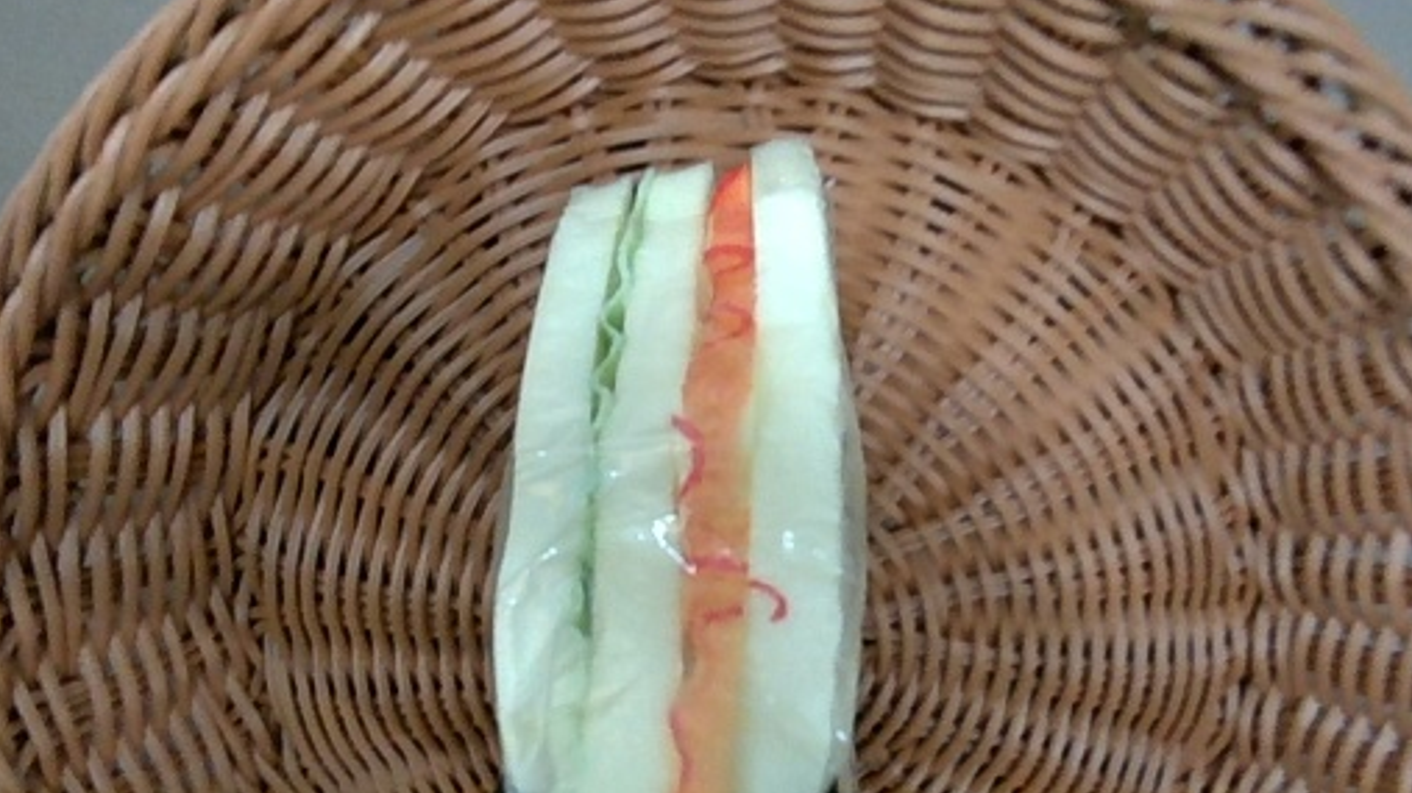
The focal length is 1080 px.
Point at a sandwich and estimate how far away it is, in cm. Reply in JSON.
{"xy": [686, 674], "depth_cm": 14.5}
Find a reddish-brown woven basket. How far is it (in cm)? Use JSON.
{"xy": [1196, 507], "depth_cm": 22.4}
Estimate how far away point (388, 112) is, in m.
0.196
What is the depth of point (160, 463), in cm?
21.2
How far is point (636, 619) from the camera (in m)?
0.148
